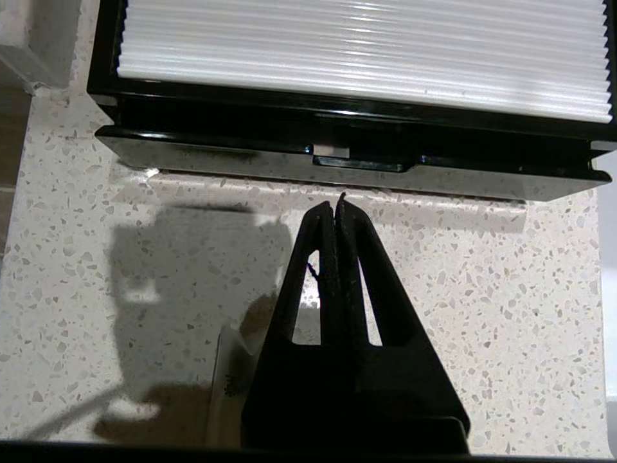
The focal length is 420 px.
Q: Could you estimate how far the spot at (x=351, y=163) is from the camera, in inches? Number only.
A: 7.2
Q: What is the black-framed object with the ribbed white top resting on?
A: A pale speckled surface
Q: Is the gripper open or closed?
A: The gripper is closed, with its finger tips together.
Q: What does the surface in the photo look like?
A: It is a pale, speckled, stone-like surface with small grey and tan flecks.
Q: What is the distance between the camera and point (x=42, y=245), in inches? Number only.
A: 8.0
